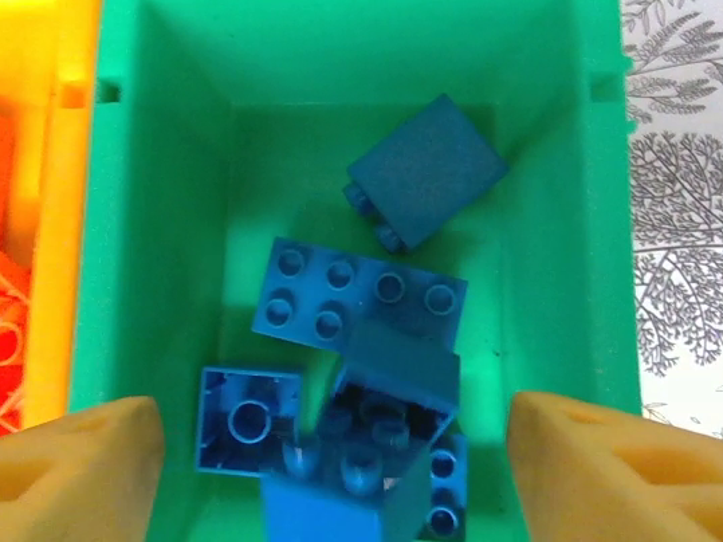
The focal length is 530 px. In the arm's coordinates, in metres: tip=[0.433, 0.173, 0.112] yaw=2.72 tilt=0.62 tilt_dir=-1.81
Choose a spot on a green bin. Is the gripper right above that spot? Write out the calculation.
Green bin: at (150, 167)
Spot straight below the gripper: (356, 383)
Offset right in the picture ~ -0.048 m
Offset up in the picture ~ 0.055 m
Picture right, in the arm's axes = (cos(yaw), sin(yaw)) = (cos(2.72), sin(2.72)) = (-0.912, 0.409)
Picture up, in the arm's axes = (-sin(yaw), cos(yaw)) = (-0.409, -0.912)
Move = offset right * picture right + offset up * picture up = -0.048 * (-0.912, 0.409) + 0.055 * (-0.409, -0.912) = (0.021, -0.070) m
Goal = tip + move = (0.433, 0.173) + (0.021, -0.070) = (0.454, 0.103) m
Distance to move = sqrt(0.021**2 + (-0.070)**2) = 0.073 m
Lined up (within 0.02 m)? 0.073 >= 0.02, so no
